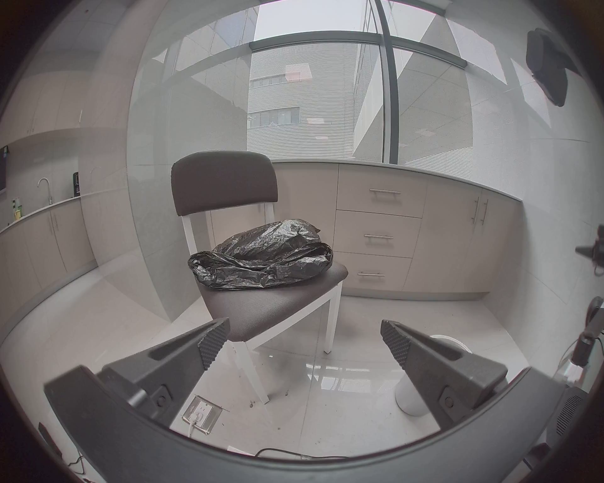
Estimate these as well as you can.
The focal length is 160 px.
the spot at 403,262 depth estimate (centimetres)	80
camera depth of the spot at 366,259 (centimetres)	84
sensor-to-spot at 350,156 distance (centimetres)	114
depth reading for the spot at 404,266 (centimetres)	81
the spot at 246,180 vs the spot at 368,130 nearer	spot at 246,180
the spot at 306,324 range from camera (centimetres)	80
distance the spot at 366,259 to the spot at 368,130 (centimetres)	95
